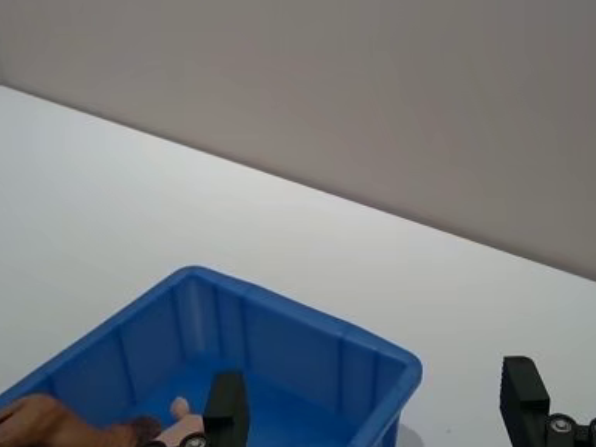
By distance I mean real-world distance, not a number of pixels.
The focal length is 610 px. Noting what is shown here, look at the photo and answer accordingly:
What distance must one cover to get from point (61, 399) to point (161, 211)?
29.0cm

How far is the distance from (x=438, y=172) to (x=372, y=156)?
71mm

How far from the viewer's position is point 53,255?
559 mm

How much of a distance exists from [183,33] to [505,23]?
355 millimetres

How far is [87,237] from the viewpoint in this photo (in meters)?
0.580

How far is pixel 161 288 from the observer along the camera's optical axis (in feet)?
1.305

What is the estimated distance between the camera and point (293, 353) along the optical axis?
0.386m

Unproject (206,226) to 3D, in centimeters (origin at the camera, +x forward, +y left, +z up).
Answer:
(59.0, 8.5, -0.3)

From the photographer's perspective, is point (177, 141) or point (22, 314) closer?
point (22, 314)

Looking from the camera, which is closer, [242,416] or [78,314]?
[242,416]

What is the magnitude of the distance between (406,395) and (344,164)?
0.341m

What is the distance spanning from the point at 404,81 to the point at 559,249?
0.204 meters

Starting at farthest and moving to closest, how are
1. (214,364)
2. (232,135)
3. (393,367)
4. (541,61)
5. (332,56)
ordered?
1. (232,135)
2. (332,56)
3. (541,61)
4. (214,364)
5. (393,367)

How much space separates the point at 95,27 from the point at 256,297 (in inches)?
20.02

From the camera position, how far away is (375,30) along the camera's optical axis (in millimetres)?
536

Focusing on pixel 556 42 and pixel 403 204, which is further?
pixel 403 204

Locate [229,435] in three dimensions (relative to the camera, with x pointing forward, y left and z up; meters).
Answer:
(0.156, 0.017, -0.054)

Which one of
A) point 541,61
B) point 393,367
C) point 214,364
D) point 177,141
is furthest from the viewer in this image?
point 177,141

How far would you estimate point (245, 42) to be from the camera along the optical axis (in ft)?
2.064

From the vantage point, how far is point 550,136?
18.99 inches

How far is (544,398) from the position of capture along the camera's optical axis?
0.496 feet

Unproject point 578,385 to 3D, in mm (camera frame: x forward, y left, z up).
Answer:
(407, -195, -114)

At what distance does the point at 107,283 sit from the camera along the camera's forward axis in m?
0.523
